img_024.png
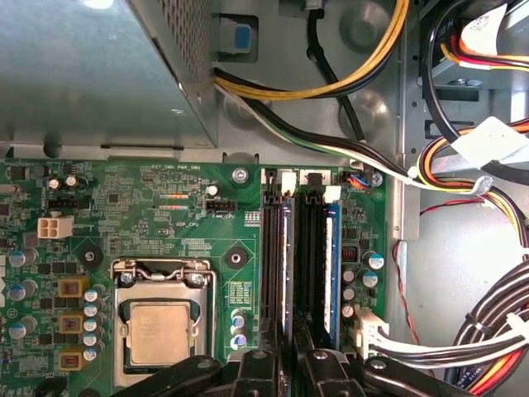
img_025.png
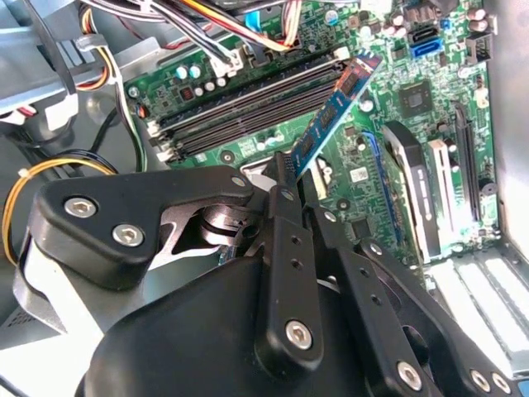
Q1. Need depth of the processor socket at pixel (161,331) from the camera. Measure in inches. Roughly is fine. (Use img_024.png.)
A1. 7 inches, roughly.

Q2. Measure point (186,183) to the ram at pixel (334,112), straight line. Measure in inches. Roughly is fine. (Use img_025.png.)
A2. Roughly 3 inches in a straight line.

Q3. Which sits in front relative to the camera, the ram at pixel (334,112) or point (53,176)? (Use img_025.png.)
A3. the ram at pixel (334,112)

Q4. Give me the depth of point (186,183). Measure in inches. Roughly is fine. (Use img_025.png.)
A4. 4 inches or so.

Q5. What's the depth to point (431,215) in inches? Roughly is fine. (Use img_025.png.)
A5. Its depth is about 8 inches.

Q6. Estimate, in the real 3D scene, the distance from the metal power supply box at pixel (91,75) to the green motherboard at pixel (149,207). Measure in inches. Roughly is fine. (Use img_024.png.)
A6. Just about 4 inches.

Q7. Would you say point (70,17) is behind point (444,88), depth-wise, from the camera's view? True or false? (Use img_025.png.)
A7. False

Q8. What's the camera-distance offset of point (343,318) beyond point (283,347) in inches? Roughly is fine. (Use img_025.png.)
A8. 1 inch behind.

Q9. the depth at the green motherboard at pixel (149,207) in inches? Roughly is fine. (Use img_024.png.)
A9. The camera is 7 inches from the green motherboard at pixel (149,207).

